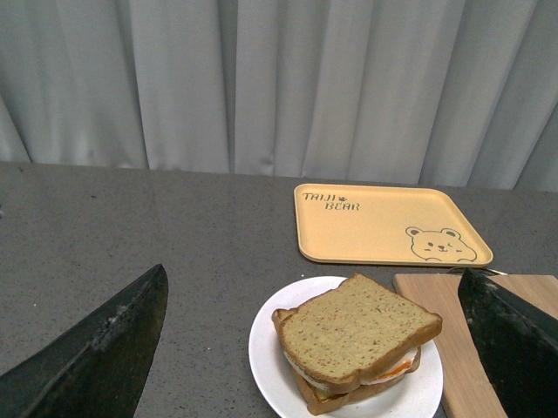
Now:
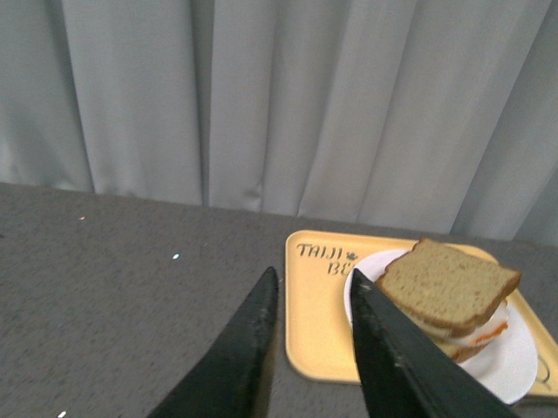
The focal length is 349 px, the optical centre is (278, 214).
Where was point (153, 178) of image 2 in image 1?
[193, 155]
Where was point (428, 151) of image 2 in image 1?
[393, 120]
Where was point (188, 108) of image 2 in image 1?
[219, 99]
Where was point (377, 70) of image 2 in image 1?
[349, 63]
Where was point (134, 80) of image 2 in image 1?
[181, 82]
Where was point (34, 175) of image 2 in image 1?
[104, 158]
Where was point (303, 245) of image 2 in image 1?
[307, 193]
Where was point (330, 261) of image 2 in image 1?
[327, 202]
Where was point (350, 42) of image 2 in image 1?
[329, 45]
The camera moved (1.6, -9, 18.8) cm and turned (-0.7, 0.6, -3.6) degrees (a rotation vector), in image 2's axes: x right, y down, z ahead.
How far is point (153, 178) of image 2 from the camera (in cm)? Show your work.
Match in image 1: (193, 155)
Lens distortion: small
Corrected for the turn = (193, 155) rotated by (0.7, -0.6, 3.6) degrees = (193, 145)
Shift in x = 193 - 153 = 40 px
Pixels from centre = 193 - 278 = -85 px
Depth = (focal length × move right - pixels from centre × move ahead) / shift = (349 × 1.6 - (-85) × 18.8) / 40 = (558.4 - (-1598)) / 40 = 2156.4 / 40 = 53.9 cm
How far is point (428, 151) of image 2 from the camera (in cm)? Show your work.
Match in image 1: (393, 120)
Lens distortion: small
Corrected for the turn = (393, 120) rotated by (0.7, -0.6, 3.6) degrees = (395, 123)
Shift in x = 395 - 428 = -33 px
Pixels from centre = 395 - 278 = 117 px
Depth = (focal length × move right - pixels from centre × move ahead) / shift = (349 × 1.6 - 117 × 18.8) / (-33) = (558.4 - 2199.6) / (-33) = -1641.2 / (-33) = 49.7 cm
